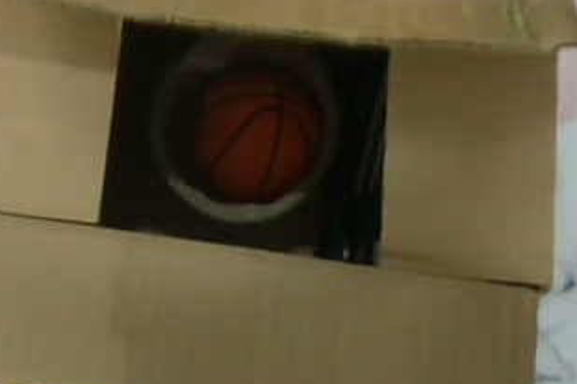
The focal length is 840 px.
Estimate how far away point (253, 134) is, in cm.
36.6
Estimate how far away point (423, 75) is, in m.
0.28
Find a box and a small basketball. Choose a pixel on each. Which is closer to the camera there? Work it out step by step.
Box: pixel (65, 307), depth ≈ 27.0 cm
Small basketball: pixel (258, 127), depth ≈ 36.6 cm
Compare the depths: 27.0 < 36.6
Closer to the camera: box
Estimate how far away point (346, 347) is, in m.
0.27
